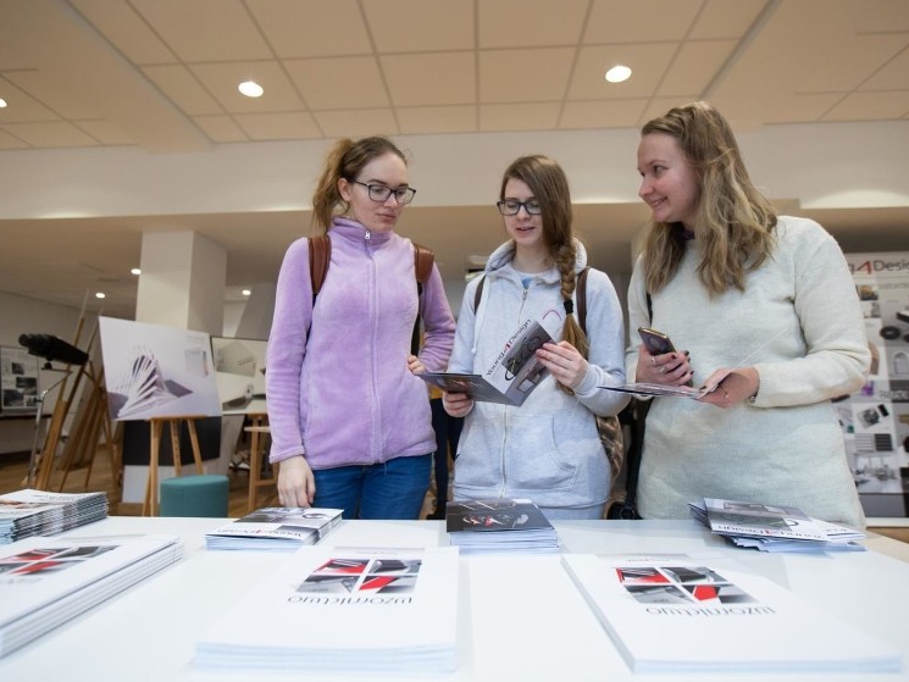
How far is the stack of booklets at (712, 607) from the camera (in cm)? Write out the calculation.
Opposite edges: (563, 558), (901, 667)
True size ≈ 37.3 cm
Size in the image = √((901 − 563)² + (667 − 558)²) = 355 px
Focal length ≈ 510 px
Distance from the camera = focal length × true size / size in the image = 510 × 37.3 / 355 = 53.6 cm
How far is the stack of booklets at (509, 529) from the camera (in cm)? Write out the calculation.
Opposite edges: (445, 525), (552, 526)
True size ≈ 17.8 cm
Size in the image = √((552 − 445)² + (526 − 525)²) = 107 px
Distance from the camera = focal length × true size / size in the image = 510 × 17.8 / 107 = 84.8 cm
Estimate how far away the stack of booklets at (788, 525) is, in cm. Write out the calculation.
Opposite edges: (690, 513), (864, 536)
True size ≈ 29.1 cm
Size in the image = √((864 − 690)² + (536 − 513)²) = 176 px
Distance from the camera = focal length × true size / size in the image = 510 × 29.1 / 176 = 84.3 cm
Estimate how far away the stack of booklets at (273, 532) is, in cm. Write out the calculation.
Opposite edges: (211, 531), (330, 530)
True size ≈ 20.6 cm
Size in the image = √((330 − 211)² + (531 − 530)²) = 119 px
Distance from the camera = focal length × true size / size in the image = 510 × 20.6 / 119 = 88.3 cm
